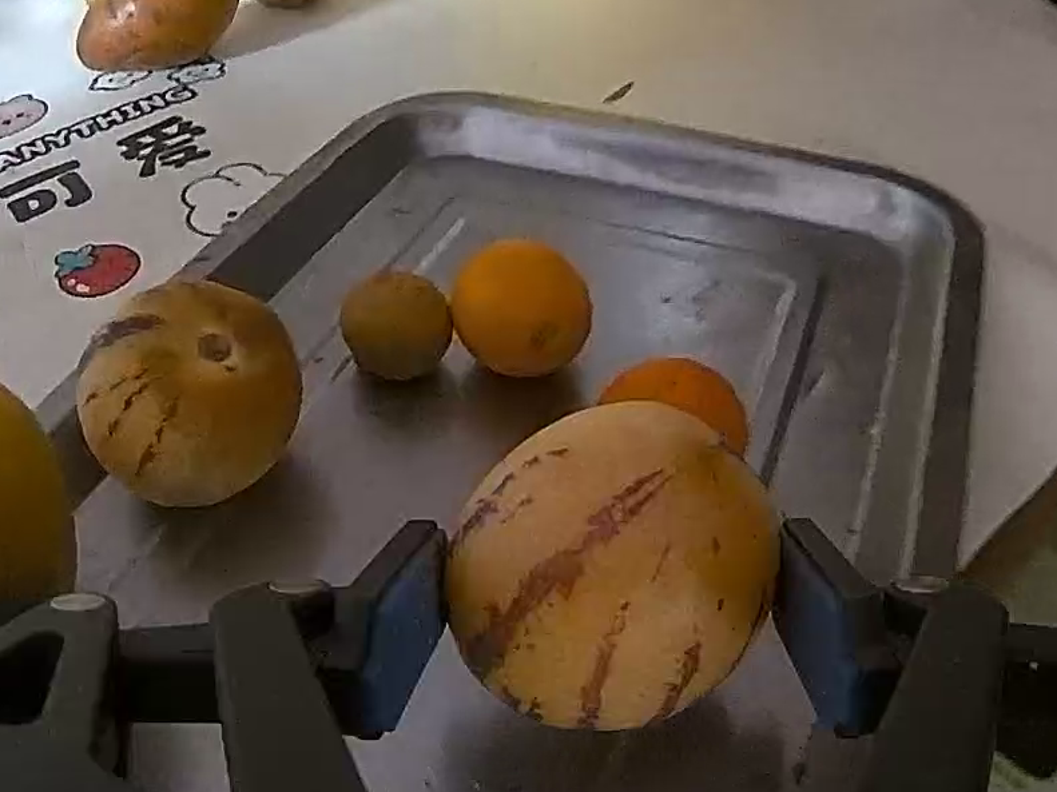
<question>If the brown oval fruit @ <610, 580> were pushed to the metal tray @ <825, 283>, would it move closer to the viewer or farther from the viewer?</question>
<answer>farther</answer>
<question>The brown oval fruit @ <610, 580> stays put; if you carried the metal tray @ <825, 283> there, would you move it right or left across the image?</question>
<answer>left</answer>
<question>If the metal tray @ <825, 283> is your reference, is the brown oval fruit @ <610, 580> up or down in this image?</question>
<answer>down</answer>
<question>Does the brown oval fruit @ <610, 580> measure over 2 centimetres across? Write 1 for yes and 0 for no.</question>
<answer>1</answer>
